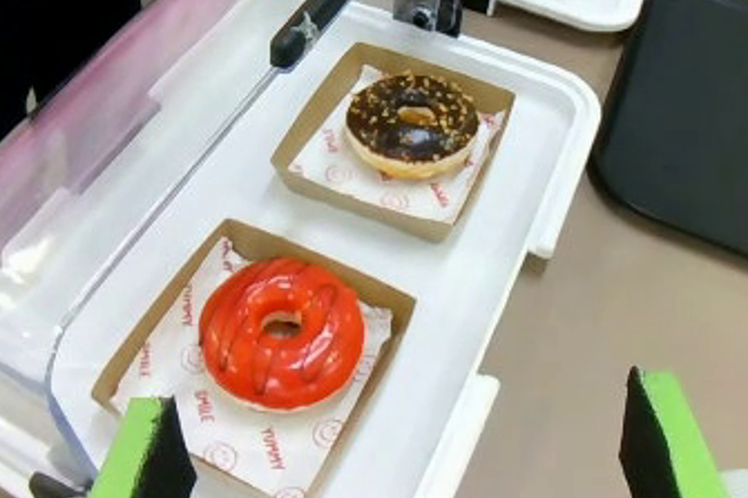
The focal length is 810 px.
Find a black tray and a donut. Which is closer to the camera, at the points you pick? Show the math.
Black tray: pixel (746, 135), depth ≈ 61.6 cm
Donut: pixel (280, 327), depth ≈ 45.5 cm
Compare the depths: 45.5 < 61.6
Closer: donut
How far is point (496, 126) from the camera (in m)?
0.59
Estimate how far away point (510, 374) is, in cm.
46.7
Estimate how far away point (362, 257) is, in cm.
51.5
